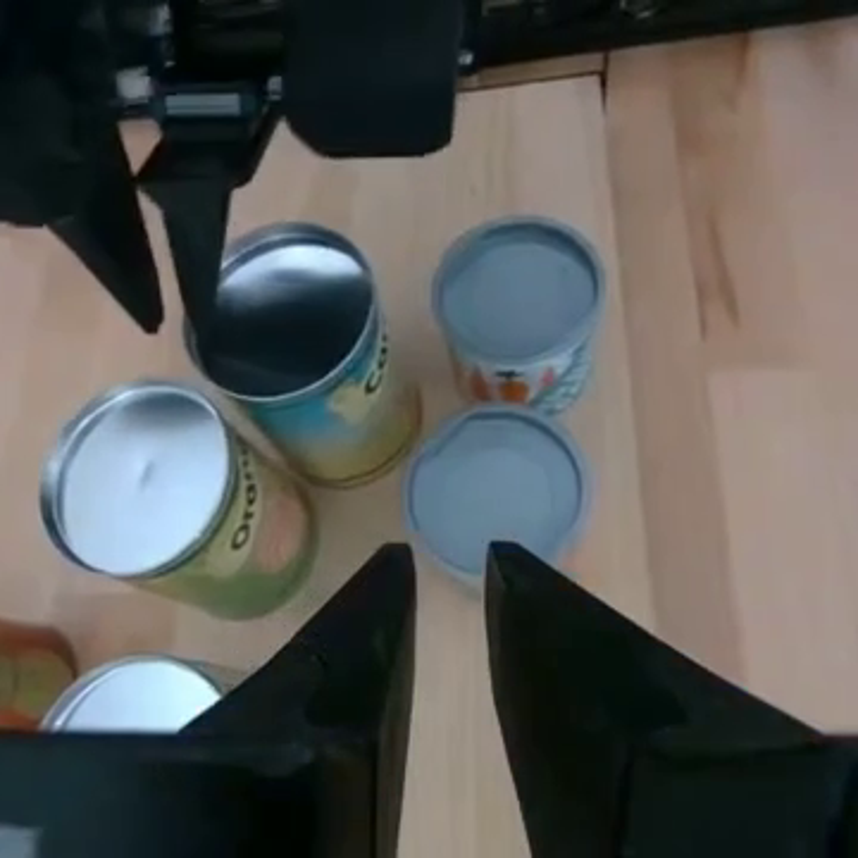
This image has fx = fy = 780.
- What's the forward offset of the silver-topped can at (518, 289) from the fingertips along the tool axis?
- Approximately 0.201 m
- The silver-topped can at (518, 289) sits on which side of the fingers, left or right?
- Right
